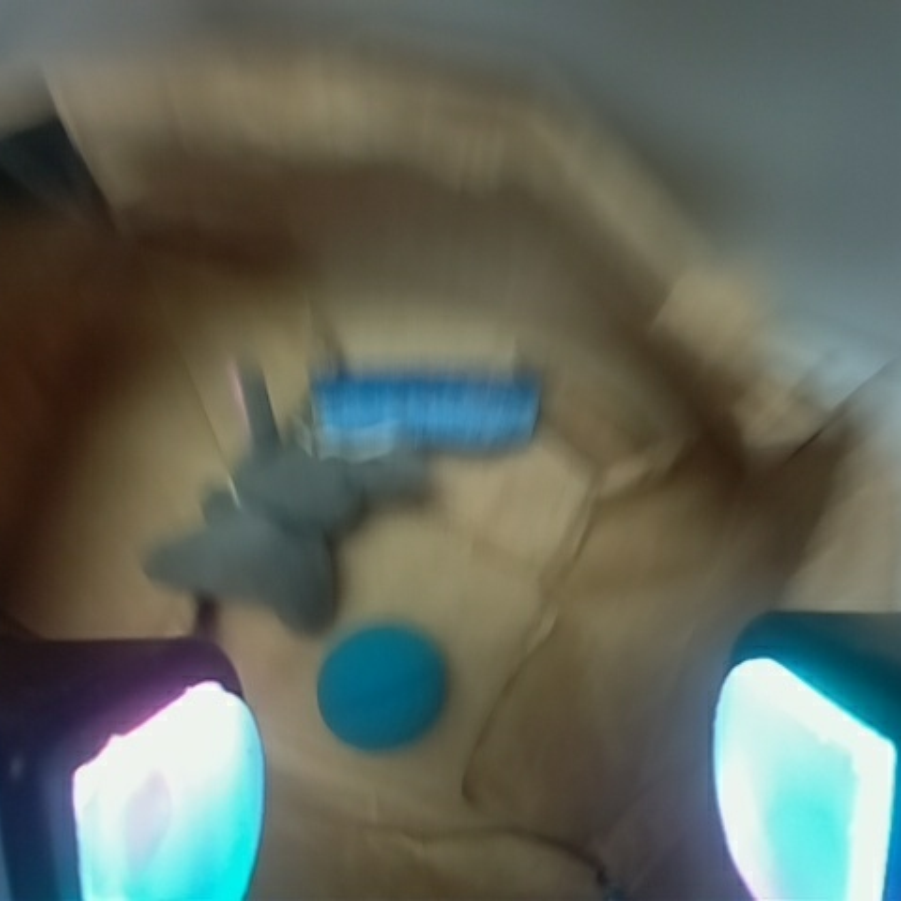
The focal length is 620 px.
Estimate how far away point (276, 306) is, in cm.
22.6
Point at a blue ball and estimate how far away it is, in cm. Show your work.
Pixel: (380, 708)
Endpoints: (381, 626), (381, 749)
Size in pixels = 749 - 626 = 123 px
Actual size ≈ 4.2 cm
Distance from the camera = focal length × actual size / size in pixels = 620 × 4.2 / 123 = 21.2 cm
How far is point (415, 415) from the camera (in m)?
0.217
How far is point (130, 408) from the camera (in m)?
0.227
